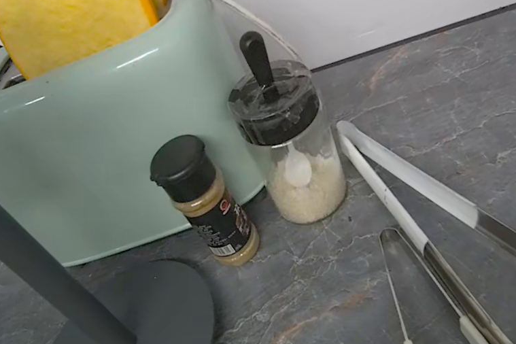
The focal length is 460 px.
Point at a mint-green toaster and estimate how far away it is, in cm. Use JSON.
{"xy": [54, 139], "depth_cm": 32.1}
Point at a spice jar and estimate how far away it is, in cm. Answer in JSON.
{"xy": [276, 105], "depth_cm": 30.6}
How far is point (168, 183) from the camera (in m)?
0.300
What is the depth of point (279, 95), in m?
0.310
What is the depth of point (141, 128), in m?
0.324
